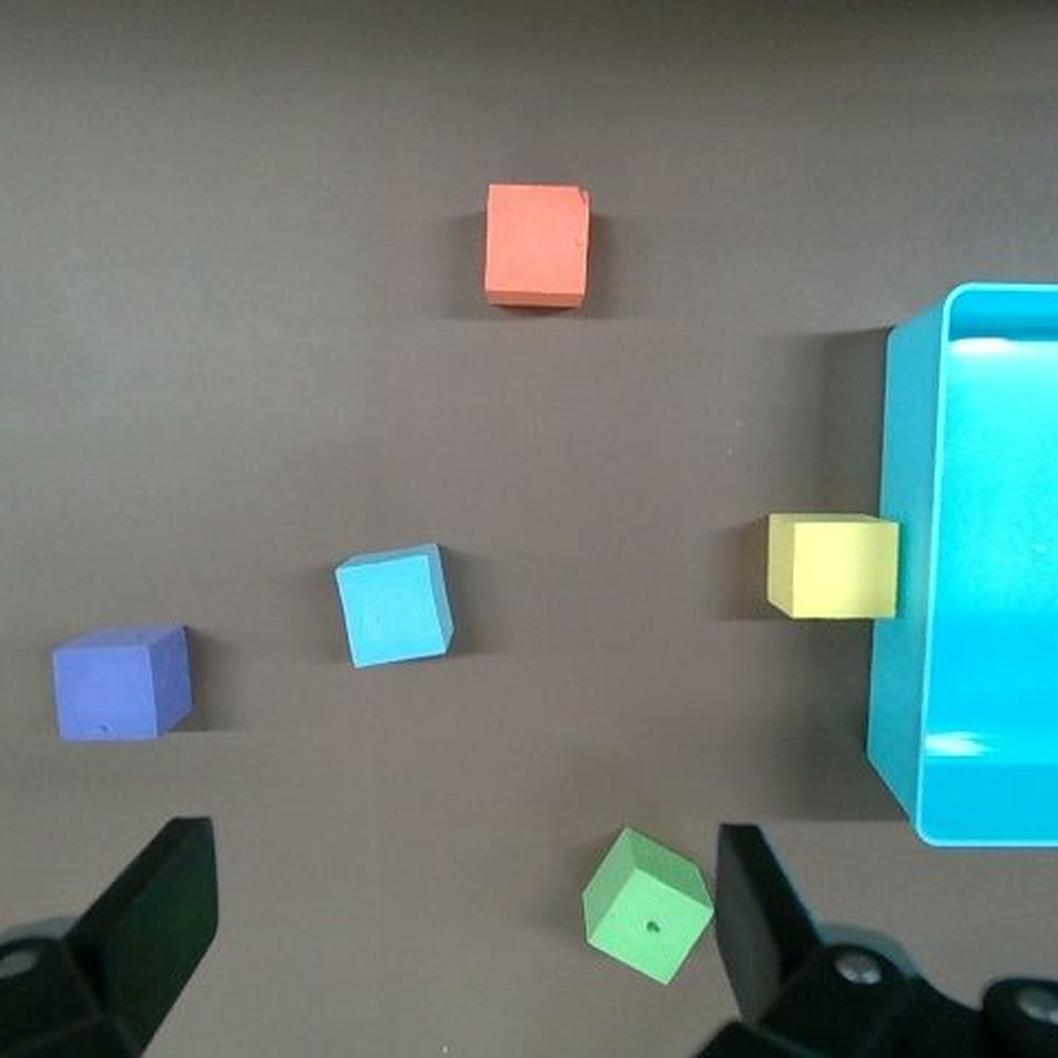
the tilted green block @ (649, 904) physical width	8.2 centimetres.
